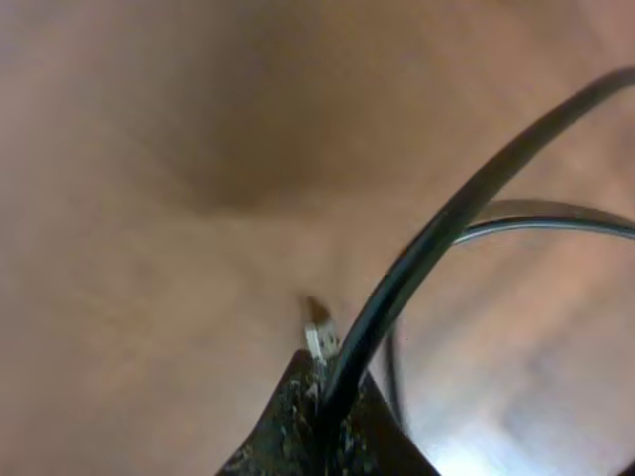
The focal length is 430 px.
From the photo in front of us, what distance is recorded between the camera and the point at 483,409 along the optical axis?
0.159 meters

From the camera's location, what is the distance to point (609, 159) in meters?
0.153

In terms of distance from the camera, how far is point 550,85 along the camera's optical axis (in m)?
0.153

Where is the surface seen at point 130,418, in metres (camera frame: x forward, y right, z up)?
(0.166, -0.073, -0.070)

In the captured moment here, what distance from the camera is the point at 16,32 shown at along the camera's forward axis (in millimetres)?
162

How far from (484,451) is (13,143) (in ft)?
0.702

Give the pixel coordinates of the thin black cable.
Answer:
(480, 192)

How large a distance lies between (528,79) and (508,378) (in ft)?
0.358

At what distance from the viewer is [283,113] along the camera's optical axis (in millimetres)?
158

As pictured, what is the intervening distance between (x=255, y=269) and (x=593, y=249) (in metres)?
0.123

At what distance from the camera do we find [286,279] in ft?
0.527

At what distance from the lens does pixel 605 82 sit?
152mm

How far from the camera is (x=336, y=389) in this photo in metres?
0.073

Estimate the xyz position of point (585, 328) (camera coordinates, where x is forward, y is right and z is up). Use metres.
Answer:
(0.155, 0.098, -0.033)

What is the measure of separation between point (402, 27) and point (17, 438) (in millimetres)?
217
